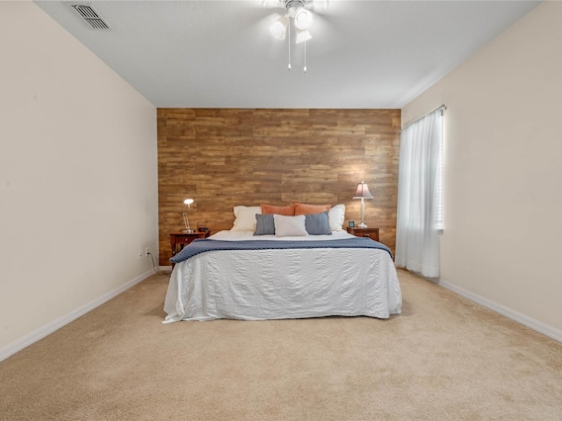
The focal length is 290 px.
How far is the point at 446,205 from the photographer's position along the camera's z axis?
3526 millimetres

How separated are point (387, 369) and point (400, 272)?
2.71 metres

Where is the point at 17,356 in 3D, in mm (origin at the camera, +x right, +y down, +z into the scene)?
(-1811, 1003, 1988)

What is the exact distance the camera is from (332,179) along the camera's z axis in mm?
4735

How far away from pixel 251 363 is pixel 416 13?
2951 mm

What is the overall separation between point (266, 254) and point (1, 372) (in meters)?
1.91

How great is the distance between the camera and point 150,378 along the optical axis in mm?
1722

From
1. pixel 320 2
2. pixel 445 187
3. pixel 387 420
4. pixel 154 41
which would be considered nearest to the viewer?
pixel 387 420

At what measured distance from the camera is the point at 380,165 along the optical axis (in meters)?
4.76

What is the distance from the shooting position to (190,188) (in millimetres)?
4681

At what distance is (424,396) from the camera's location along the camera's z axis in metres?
1.53

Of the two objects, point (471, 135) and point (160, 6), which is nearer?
point (160, 6)

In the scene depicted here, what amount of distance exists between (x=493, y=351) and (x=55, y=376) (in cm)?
284

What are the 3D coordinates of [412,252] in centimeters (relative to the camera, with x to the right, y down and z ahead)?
(190, 61, 416)

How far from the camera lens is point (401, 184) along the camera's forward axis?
4606 millimetres

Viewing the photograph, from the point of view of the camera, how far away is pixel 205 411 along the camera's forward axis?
1433mm

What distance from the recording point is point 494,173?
2.78 meters

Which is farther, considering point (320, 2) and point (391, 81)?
point (391, 81)

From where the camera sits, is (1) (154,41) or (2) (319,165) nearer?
(1) (154,41)

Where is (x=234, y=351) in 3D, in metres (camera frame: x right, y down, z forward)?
(-0.33, 1.00, 2.04)

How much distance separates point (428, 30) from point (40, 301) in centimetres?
400

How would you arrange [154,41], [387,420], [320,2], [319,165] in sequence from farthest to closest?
[319,165] > [154,41] > [320,2] > [387,420]

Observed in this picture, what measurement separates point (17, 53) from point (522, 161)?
4.08 m
